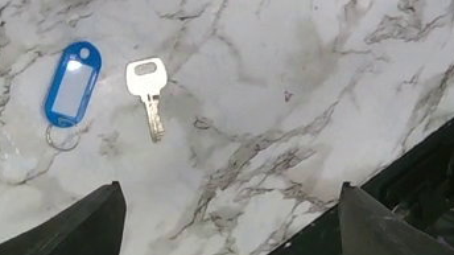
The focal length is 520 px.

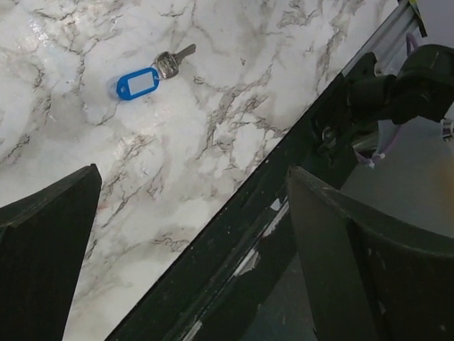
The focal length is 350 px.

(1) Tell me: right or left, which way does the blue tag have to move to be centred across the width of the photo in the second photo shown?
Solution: right
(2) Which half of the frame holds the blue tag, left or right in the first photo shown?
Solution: left
